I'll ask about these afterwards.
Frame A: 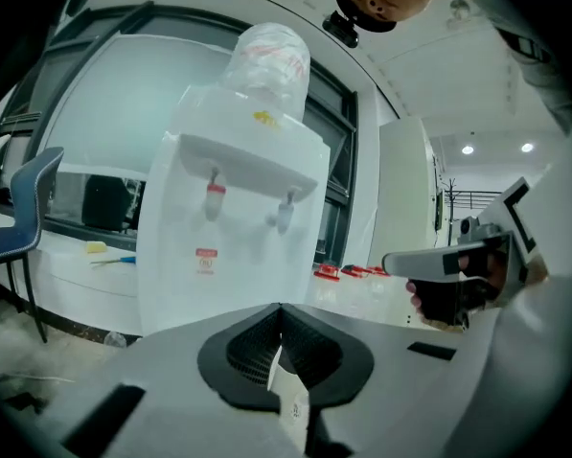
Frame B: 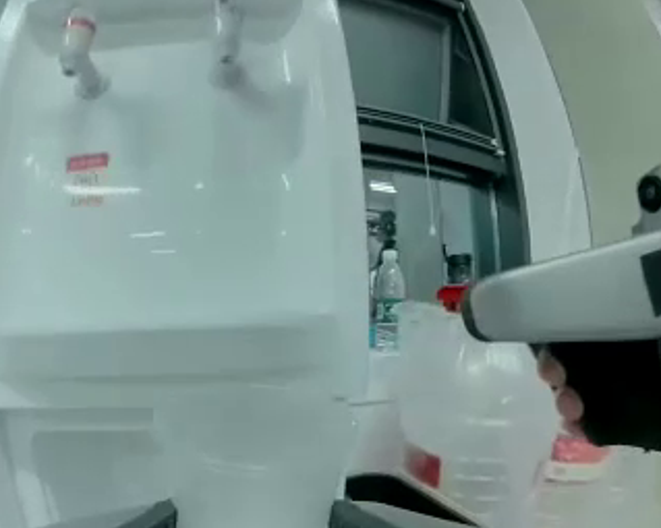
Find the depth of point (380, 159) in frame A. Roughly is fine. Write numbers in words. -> forty-four inches
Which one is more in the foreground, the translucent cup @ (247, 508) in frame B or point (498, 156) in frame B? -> the translucent cup @ (247, 508) in frame B
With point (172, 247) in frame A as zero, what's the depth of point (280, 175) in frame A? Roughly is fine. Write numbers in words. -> three inches
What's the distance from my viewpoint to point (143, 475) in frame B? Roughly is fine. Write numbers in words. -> seven inches
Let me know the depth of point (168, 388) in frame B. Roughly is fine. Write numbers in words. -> six inches
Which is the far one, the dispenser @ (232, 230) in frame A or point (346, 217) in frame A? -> point (346, 217) in frame A
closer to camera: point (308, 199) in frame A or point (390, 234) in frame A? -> point (308, 199) in frame A
